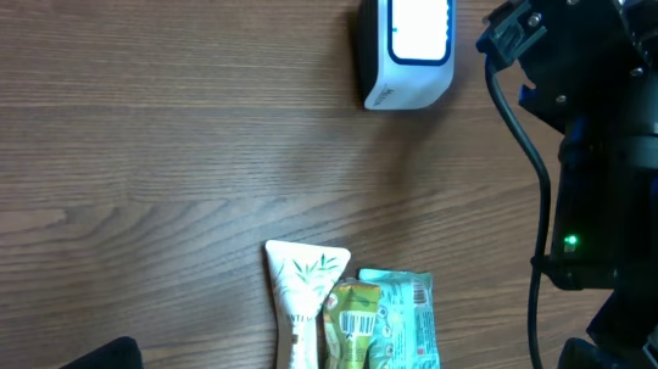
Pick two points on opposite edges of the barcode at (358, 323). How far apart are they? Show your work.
Actual span ≈ 2.9 cm
Edges: (340, 323), (373, 323)
Span in pixels = 373 - 340 = 33 px
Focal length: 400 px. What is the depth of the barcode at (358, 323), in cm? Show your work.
Depth = focal length * actual span / span in pixels = 400 * 2.9 / 33 = 35.2 cm
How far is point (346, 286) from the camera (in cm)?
36.7
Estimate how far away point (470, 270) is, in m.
0.461
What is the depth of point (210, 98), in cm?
38.0
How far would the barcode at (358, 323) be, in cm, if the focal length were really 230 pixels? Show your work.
Depth = focal length * actual span / span in pixels = 230 * 2.9 / 33 = 20.2 cm
